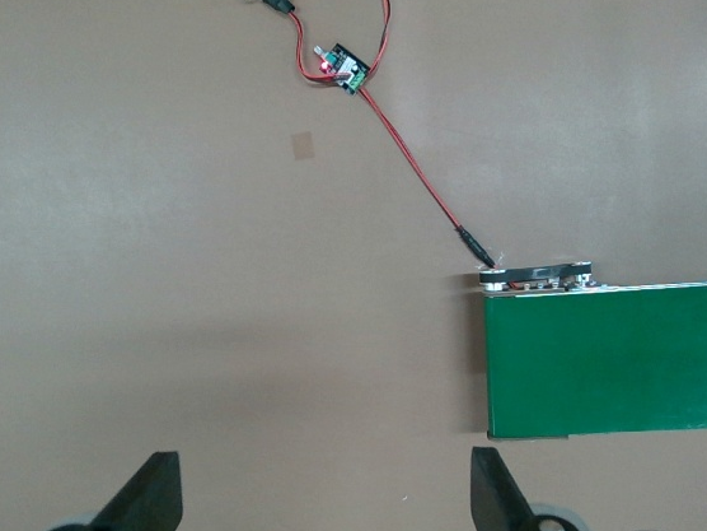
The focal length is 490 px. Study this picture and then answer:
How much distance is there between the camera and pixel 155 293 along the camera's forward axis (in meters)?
0.596

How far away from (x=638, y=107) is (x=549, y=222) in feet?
0.513

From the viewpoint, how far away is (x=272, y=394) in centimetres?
59.4

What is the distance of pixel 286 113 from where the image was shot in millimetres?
568

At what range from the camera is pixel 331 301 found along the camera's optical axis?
0.581 m

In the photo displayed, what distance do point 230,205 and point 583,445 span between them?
19.77 inches

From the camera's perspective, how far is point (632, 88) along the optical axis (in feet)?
1.763

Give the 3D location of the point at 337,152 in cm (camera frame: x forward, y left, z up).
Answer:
(56.8, 1.8, 12.9)

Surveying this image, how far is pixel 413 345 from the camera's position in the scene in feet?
1.898

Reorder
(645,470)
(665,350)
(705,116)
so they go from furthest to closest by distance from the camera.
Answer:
(645,470), (705,116), (665,350)

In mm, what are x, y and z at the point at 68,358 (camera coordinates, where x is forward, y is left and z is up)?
(610, 355, -116)

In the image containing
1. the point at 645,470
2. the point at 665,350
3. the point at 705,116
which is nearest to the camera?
the point at 665,350

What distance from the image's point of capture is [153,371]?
0.603 metres

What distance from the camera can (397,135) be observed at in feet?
1.839

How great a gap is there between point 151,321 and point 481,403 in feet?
1.338

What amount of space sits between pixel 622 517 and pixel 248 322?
0.504m

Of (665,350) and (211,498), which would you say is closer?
(665,350)

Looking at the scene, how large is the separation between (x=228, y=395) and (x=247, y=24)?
434mm

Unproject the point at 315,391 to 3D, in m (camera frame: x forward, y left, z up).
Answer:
(0.590, 0.045, -0.152)

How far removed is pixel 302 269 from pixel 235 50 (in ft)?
0.857

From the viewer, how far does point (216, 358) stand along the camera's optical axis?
1.956 ft

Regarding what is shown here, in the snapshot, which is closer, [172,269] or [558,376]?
[558,376]
